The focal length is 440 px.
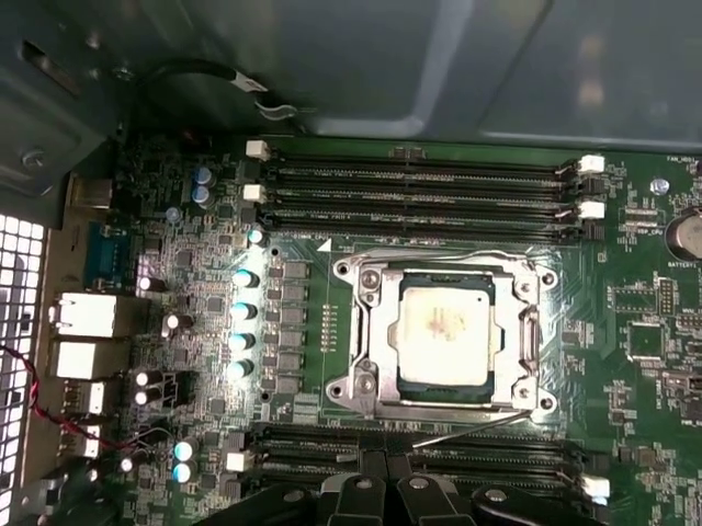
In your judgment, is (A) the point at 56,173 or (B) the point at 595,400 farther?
(B) the point at 595,400

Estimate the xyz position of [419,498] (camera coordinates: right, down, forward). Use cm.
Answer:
(1.6, 5.2, 9.8)

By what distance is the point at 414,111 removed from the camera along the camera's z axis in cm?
18.7

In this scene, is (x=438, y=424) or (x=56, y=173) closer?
(x=56, y=173)

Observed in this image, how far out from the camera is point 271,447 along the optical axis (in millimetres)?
190

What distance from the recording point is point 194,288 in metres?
0.202

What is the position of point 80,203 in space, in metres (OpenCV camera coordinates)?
(-0.113, -0.028, 0.182)

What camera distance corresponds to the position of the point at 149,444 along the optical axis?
18.6 centimetres

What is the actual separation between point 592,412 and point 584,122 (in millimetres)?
128

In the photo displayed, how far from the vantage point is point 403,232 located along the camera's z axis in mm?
198

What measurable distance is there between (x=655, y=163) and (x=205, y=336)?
0.226 metres

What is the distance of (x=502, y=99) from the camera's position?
6.61 inches

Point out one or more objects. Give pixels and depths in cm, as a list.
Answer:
- thin locking lever (471, 427): 19.2 cm
- cpu cover (374, 330): 19.3 cm

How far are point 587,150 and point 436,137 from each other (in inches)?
2.85

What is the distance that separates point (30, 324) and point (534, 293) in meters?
0.207

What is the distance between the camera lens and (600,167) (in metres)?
0.185

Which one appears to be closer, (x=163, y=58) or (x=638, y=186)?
(x=163, y=58)

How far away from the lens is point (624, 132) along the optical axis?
0.189m
